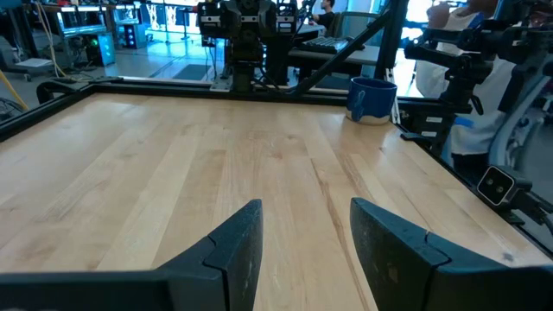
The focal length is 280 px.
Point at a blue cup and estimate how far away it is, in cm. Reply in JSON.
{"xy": [371, 96], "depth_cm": 59.8}
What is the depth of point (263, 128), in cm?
56.7
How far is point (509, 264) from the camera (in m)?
0.281
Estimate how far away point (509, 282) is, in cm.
4.1
